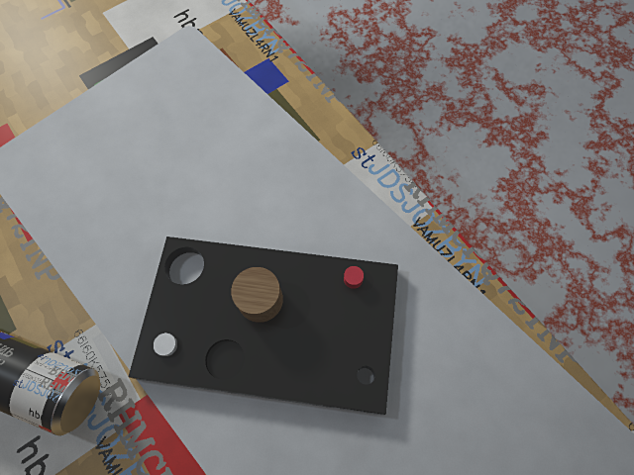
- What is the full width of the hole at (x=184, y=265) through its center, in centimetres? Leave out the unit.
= 4
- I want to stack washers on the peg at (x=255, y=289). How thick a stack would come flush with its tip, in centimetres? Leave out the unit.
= 3
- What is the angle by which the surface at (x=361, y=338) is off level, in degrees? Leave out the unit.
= 0
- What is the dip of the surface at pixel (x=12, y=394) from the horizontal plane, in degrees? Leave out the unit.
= 21
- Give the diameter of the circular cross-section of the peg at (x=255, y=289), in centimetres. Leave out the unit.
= 4
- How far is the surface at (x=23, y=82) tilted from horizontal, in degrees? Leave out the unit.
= 0
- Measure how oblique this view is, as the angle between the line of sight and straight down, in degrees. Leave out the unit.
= 22
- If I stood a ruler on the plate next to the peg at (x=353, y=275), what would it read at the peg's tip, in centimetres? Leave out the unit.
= 1
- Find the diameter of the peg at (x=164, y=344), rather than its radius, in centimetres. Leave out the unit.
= 2
